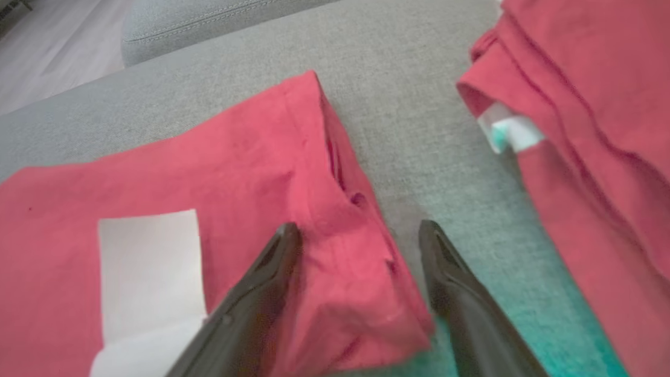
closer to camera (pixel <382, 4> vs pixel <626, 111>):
pixel <626, 111>
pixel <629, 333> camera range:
61 millimetres
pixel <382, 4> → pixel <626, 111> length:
182 millimetres
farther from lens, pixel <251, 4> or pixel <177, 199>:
pixel <251, 4>
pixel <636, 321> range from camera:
61 millimetres
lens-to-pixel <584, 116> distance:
72 millimetres
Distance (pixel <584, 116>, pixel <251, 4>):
398 millimetres
